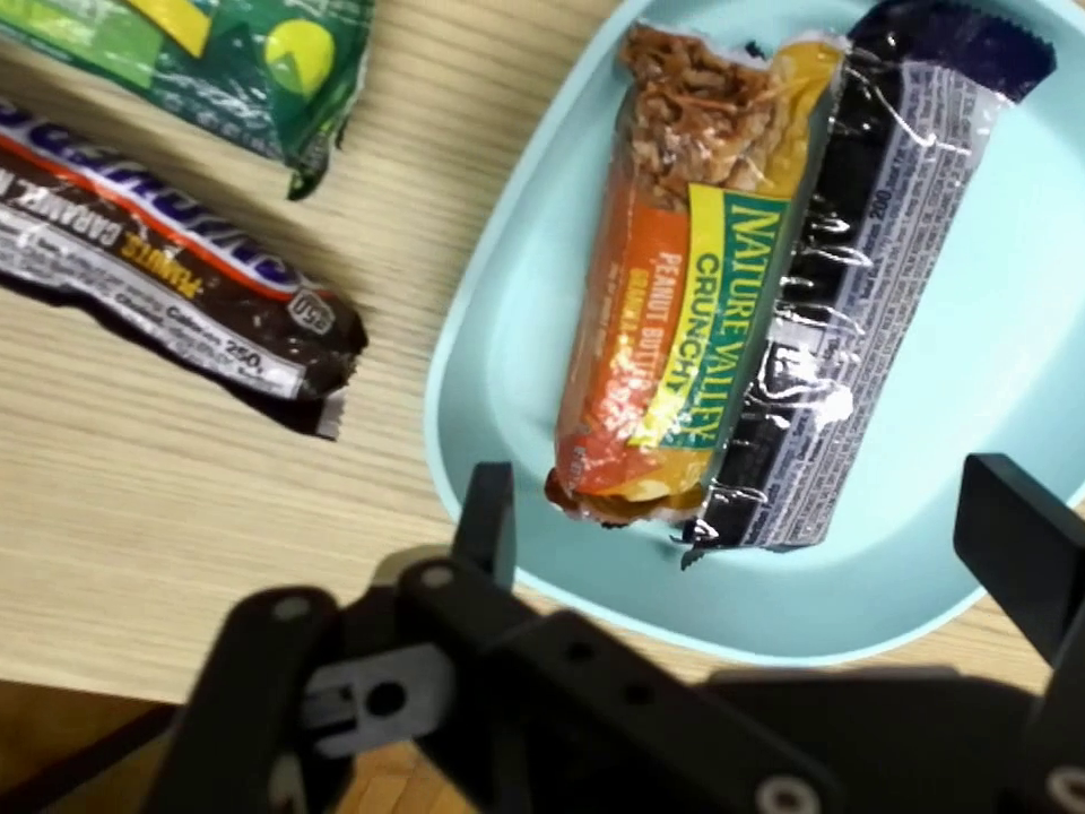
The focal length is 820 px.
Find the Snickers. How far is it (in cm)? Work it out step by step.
Location: (101, 249)
Opposite edges: (70, 293), (136, 162)
Span in the image = √((136 − 70)² + (293 − 162)²) = 147 px
Real span ≈ 3.2 cm
Distance from the camera = focal length × real span ÷ span in the image = 820 × 3.2 ÷ 147 = 17.9 cm
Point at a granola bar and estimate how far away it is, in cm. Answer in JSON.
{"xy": [693, 305], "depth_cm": 19.3}
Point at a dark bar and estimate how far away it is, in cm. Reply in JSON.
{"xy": [857, 295], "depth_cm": 20.0}
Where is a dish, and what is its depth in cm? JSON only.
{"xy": [1072, 260], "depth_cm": 23.3}
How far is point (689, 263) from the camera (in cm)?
18.8
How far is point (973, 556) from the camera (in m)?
0.15
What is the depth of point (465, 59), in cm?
19.2
